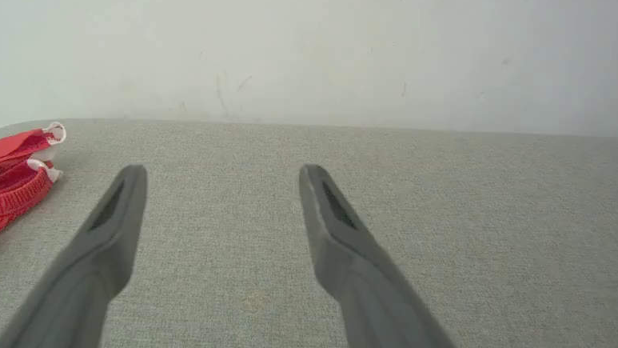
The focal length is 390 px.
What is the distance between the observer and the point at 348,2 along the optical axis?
50.7 cm

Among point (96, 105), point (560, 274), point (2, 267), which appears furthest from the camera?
point (96, 105)

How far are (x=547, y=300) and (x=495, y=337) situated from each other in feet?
0.170

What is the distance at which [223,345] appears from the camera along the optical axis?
22.5cm

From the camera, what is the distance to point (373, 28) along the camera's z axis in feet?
1.740

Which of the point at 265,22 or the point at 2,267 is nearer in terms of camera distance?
the point at 2,267

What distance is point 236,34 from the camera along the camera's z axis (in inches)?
20.50

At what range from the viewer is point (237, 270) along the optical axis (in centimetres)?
26.6

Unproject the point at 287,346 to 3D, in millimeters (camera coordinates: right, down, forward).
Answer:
(-13, 98, 229)

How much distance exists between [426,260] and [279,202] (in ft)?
0.379

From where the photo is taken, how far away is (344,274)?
80mm

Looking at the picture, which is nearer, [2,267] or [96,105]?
[2,267]

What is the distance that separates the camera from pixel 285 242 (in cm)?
29.1

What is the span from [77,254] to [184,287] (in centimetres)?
19.4

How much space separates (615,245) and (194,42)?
1.607ft

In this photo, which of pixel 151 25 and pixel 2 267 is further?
pixel 151 25

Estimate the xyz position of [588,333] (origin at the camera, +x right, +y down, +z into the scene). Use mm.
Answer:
(162, 93, 259)

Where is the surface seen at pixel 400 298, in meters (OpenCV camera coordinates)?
(0.015, 0.021, 0.070)

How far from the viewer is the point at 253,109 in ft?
1.941

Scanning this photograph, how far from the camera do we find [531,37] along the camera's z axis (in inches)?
21.70

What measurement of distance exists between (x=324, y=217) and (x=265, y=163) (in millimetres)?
293

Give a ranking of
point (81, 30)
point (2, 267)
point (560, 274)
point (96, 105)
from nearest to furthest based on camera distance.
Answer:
point (2, 267)
point (560, 274)
point (81, 30)
point (96, 105)

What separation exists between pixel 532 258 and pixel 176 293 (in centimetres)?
24.6
